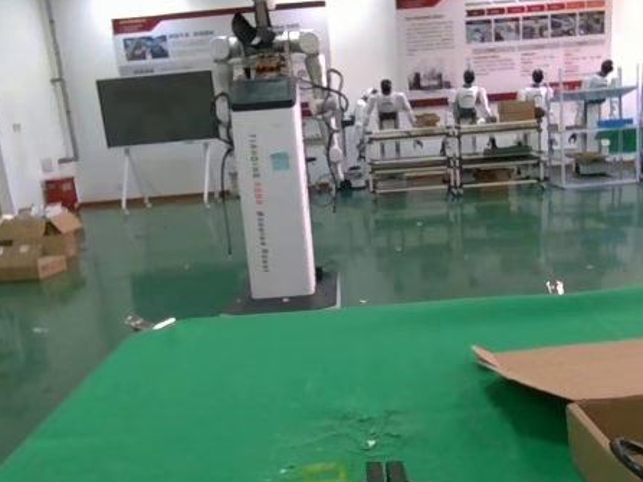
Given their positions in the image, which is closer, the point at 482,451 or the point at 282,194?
the point at 482,451

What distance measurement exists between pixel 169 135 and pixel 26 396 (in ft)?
14.356

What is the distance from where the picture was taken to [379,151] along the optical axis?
232.59 inches

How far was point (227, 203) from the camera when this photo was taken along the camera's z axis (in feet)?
20.441

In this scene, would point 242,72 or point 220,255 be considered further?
point 220,255

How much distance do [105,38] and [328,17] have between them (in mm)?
2580

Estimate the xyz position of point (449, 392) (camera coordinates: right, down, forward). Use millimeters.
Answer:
(144, 170, 623)

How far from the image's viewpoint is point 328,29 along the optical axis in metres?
6.435

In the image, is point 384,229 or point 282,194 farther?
point 384,229

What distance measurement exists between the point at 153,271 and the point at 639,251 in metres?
3.331

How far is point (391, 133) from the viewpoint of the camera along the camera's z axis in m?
5.736

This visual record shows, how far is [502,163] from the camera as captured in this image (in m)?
5.704

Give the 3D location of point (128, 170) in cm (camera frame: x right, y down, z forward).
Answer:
(-223.8, -81.5, 669.6)

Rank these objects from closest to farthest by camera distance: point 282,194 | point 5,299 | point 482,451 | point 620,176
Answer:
1. point 482,451
2. point 282,194
3. point 5,299
4. point 620,176

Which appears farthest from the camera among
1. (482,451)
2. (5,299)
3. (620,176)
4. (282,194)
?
(620,176)

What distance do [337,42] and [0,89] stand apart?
3.603 m

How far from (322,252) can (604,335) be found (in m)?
3.416

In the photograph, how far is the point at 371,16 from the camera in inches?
252.27

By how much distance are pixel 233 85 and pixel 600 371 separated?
247.4 centimetres

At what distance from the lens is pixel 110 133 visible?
6.483 metres

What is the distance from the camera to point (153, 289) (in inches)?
149.06

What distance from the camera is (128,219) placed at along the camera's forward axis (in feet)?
19.234

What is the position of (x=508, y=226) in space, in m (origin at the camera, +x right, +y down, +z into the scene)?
(1.453, -0.111, 4.339)
